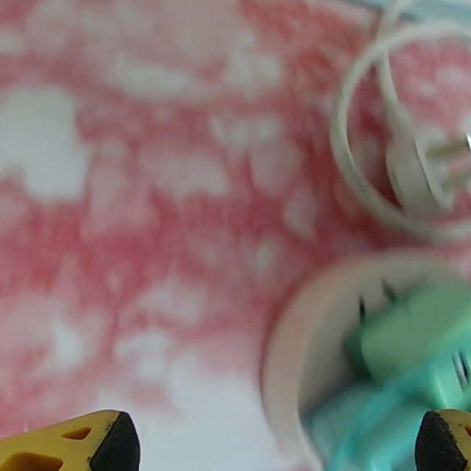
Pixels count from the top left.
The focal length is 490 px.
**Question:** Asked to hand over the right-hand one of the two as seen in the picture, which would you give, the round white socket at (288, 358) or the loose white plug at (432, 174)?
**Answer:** the loose white plug

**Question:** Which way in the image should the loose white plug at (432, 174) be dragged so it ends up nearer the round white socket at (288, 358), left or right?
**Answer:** left

